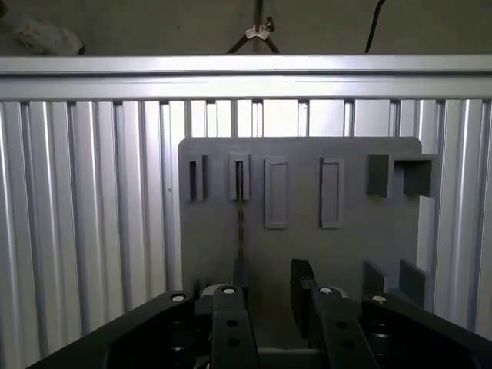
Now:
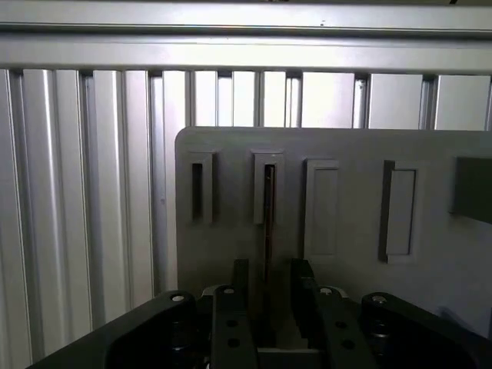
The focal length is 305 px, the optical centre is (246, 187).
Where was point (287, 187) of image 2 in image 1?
[254, 177]
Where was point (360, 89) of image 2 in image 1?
[304, 110]
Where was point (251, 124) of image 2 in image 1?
[229, 136]
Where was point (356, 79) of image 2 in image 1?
[300, 103]
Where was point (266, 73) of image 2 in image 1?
[238, 101]
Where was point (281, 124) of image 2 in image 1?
[249, 135]
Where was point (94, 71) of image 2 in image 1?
[123, 102]
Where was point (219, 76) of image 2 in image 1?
[207, 104]
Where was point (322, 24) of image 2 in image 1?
[274, 68]
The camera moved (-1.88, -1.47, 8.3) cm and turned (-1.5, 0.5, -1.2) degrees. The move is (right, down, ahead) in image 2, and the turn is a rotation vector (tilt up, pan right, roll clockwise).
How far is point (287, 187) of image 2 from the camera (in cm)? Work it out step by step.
Same point in image 1: (254, 177)
Lens distortion: small
Without the rotation = (254, 177) rotated by (1.5, -0.5, 1.2) degrees = (252, 169)
Shift in x = 252 - 287 = -35 px
Pixels from centre = 252 - 246 = 6 px
Depth = (focal length × move right - pixels from centre × move ahead) / shift = (305 × (-1.88) - 6 × 8.3) / (-35) = (-573.4 - 49.8) / (-35) = -623.2 / (-35) = 17.8 cm
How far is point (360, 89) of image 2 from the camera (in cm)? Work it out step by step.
Same point in image 1: (304, 110)
Lens distortion: small
Without the rotation = (304, 110) rotated by (1.5, -0.5, 1.2) degrees = (303, 103)
Shift in x = 303 - 360 = -57 px
Pixels from centre = 303 - 246 = 57 px
Depth = (focal length × move right - pixels from centre × move ahead) / shift = (305 × (-1.88) - 57 × 8.3) / (-57) = (-573.4 - 473.1) / (-57) = -1046.5 / (-57) = 18.4 cm
